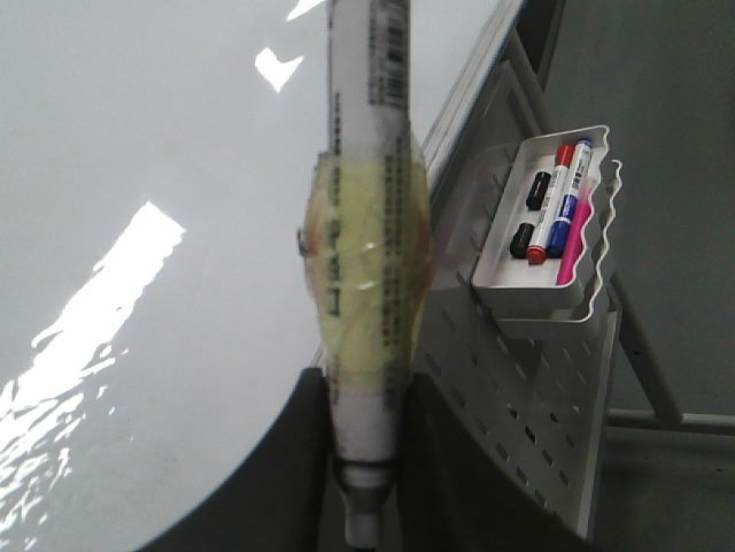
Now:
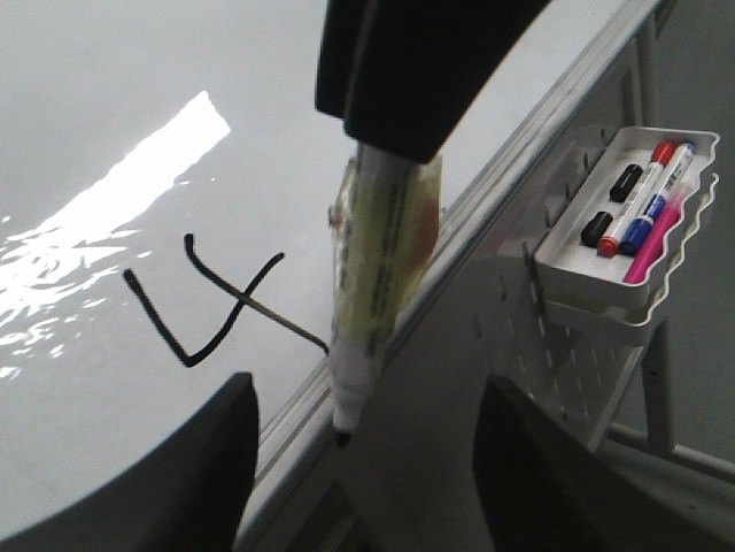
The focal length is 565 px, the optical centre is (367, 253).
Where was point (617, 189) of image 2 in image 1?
[532, 198]
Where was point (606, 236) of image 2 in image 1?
[532, 245]
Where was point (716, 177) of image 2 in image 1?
[618, 163]
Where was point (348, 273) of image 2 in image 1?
moved
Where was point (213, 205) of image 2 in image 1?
[132, 334]
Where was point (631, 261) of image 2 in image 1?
[559, 263]
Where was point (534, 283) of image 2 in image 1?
[480, 306]
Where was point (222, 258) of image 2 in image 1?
[150, 382]
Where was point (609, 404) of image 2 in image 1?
[598, 396]
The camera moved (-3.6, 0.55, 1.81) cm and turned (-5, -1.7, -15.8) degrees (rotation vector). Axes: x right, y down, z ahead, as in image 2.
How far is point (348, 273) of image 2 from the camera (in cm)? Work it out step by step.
In image 1: it moved, so can't triangulate
Estimated depth ~ 14.4 cm
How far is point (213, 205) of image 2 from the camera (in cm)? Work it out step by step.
In image 1: (132, 334)
Lens distortion: small
Corrected for the turn = (132, 334) rotated by (5, 1.7, 15.8) degrees = (146, 221)
Disparity in x = 146 - 213 = -67 px
Pixels from centre = 146 - 367 = -221 px
Depth = (focal length * move right - pixels from centre * move ahead) / disparity = (565 * (-3.6) - (-221) * 1.81) / (-67) = (-2034 - (-400.01)) / (-67) = -1633.99 / (-67) = 24.4 cm
